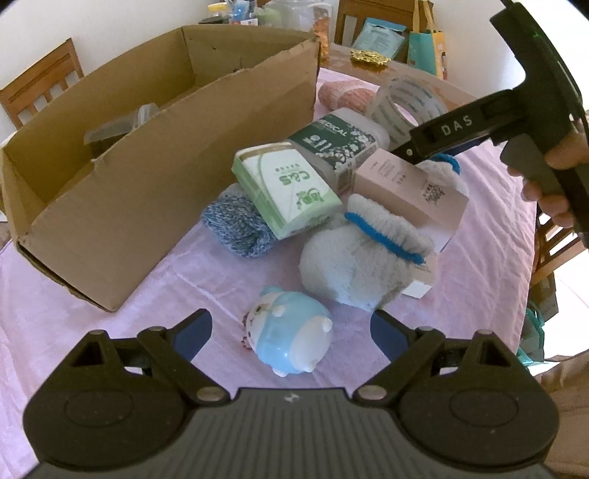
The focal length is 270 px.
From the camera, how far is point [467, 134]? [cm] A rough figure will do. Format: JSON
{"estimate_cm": 14}
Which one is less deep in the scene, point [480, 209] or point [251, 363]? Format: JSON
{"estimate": "point [251, 363]"}
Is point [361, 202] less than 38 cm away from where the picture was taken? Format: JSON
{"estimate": true}
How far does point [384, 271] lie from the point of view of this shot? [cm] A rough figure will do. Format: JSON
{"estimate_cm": 13}
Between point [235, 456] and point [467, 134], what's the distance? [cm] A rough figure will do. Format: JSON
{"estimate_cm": 19}
